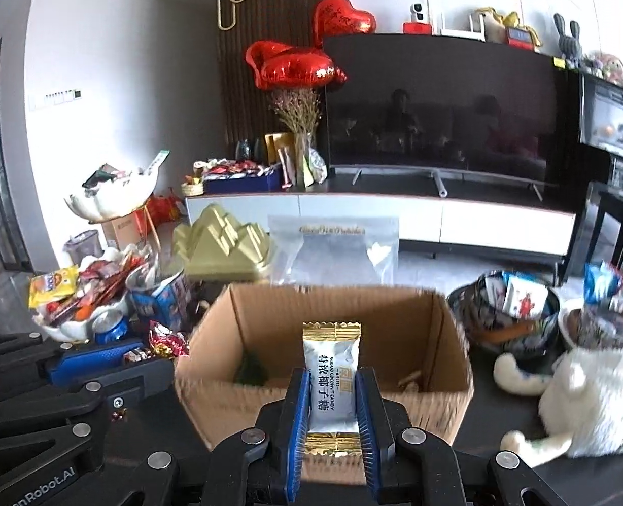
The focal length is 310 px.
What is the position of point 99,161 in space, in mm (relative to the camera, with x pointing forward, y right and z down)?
(1938, -1627, -752)

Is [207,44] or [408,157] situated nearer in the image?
[408,157]

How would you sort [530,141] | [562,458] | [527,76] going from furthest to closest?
[530,141]
[527,76]
[562,458]

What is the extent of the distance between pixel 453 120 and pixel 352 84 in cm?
51.0

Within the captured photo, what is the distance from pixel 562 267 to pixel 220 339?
1.533 metres

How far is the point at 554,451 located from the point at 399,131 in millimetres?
1462

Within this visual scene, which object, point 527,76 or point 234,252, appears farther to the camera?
point 527,76

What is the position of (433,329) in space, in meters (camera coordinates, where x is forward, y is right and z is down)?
(0.301, 0.127, 0.078)

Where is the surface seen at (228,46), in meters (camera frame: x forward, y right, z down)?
(1.488, -0.497, -1.217)

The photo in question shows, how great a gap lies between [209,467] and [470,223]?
136.2 centimetres

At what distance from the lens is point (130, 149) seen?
2228mm

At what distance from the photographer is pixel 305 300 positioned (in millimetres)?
327

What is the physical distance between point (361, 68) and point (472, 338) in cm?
136.3

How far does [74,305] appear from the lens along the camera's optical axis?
41.7 centimetres

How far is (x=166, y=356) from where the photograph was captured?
14.0 centimetres

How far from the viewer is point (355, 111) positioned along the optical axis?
4.656ft

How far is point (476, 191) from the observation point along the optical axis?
128.6 cm

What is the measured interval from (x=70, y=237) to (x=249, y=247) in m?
2.070

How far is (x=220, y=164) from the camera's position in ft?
5.221

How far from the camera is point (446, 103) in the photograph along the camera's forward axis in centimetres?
127.6

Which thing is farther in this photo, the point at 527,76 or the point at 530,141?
the point at 530,141

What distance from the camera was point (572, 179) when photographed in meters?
1.082

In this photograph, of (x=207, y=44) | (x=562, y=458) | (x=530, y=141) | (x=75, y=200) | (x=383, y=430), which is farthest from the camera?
(x=207, y=44)
